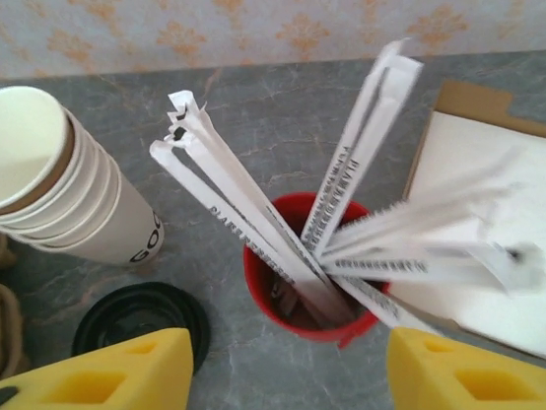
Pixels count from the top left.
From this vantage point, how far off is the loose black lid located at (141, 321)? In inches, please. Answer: 13 inches.
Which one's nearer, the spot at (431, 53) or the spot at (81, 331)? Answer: The spot at (81, 331).
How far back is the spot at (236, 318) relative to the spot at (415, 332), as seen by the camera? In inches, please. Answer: 11 inches.
